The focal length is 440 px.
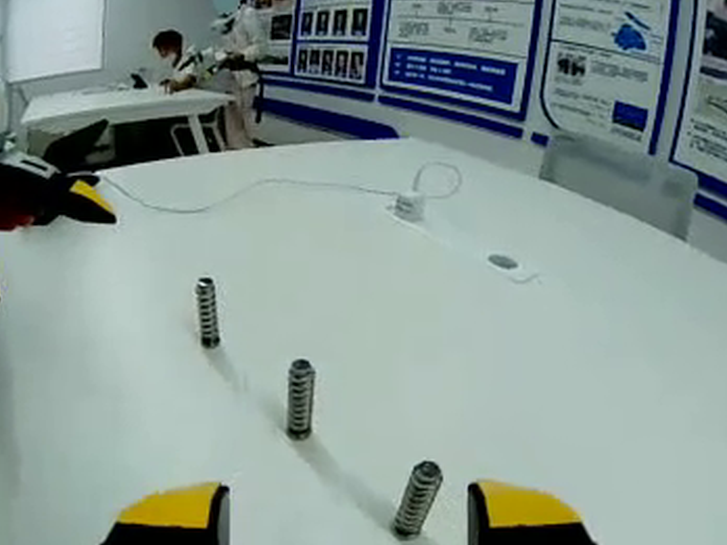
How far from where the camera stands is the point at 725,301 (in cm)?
55.4

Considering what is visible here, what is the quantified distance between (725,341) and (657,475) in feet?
1.081

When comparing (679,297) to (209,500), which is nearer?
(209,500)

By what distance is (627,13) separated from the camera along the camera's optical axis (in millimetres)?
1572

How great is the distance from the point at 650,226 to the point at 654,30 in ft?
4.591

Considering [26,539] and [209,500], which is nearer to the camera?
[209,500]

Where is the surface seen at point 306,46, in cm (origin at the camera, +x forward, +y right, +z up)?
(348.2, -49.2, 198.4)

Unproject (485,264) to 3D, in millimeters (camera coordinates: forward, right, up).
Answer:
(544, 155, 11)

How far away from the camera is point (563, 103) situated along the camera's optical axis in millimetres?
2021

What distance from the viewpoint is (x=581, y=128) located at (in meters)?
1.988

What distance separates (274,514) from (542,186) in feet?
3.281

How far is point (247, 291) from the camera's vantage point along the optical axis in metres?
0.421

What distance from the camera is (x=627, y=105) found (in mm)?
1751

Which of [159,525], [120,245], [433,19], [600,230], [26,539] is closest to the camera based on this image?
[159,525]

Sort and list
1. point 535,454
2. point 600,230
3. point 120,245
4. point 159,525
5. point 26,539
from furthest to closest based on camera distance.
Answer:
point 600,230, point 120,245, point 535,454, point 26,539, point 159,525

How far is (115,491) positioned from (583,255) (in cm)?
66.3

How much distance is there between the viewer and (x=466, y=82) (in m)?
2.430

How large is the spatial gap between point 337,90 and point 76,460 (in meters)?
3.516

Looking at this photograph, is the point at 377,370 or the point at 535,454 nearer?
the point at 535,454

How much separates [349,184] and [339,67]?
286.5 centimetres

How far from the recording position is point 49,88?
3.203 m

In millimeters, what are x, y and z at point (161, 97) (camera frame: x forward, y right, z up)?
(2107, -1103, 974)

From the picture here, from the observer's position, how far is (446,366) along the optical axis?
353 millimetres
